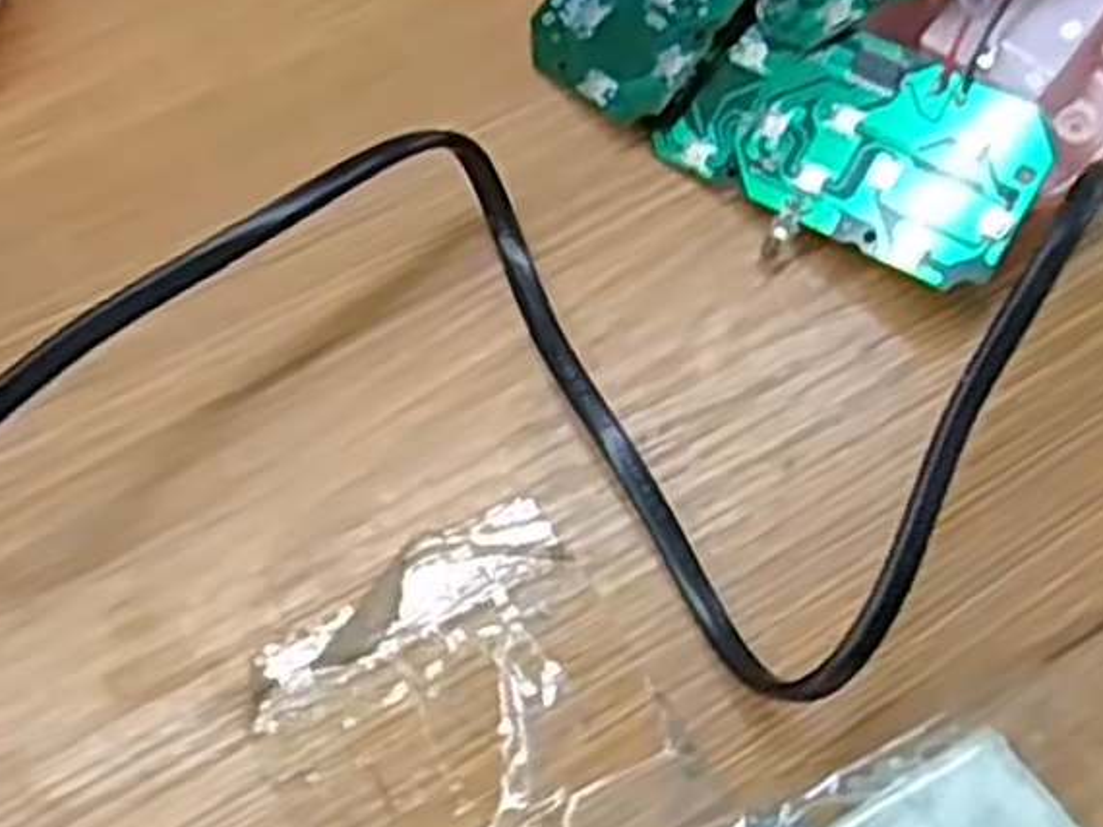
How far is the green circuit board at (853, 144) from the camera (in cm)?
26.2
